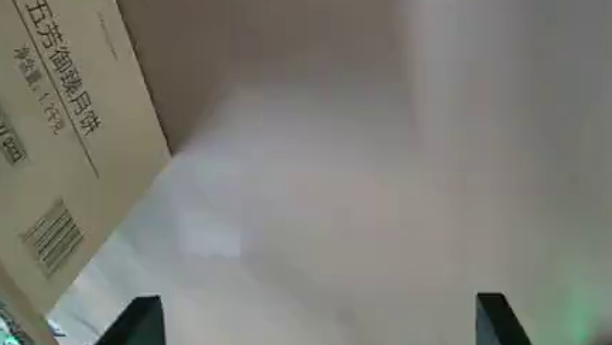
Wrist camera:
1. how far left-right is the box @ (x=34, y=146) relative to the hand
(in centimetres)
Left 23.4cm.
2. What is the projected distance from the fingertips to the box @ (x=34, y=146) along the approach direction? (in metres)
0.254m.
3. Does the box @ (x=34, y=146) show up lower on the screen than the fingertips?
No.
